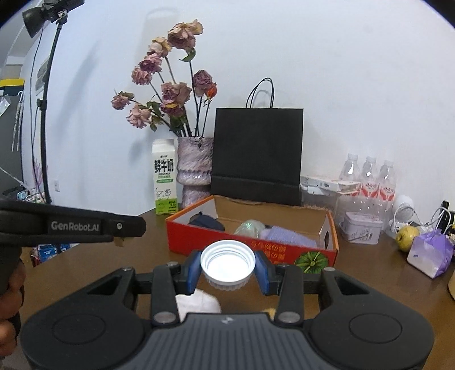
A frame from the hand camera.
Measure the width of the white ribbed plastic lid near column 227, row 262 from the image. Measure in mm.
About 35 mm across.
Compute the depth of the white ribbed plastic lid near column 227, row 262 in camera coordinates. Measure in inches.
5.3 in or so.
